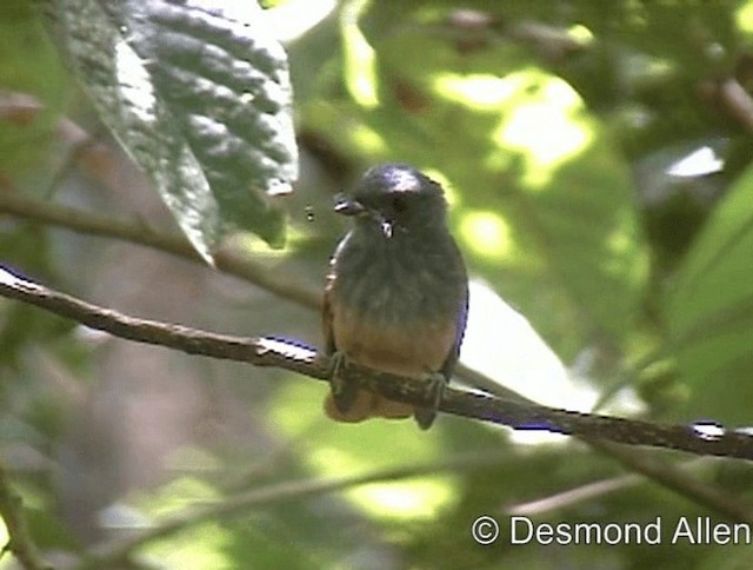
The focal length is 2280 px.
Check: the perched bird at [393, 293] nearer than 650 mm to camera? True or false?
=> False.
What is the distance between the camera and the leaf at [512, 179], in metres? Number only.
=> 0.949
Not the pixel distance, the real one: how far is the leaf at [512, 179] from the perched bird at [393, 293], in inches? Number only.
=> 3.9
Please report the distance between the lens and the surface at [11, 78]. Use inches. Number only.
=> 34.7
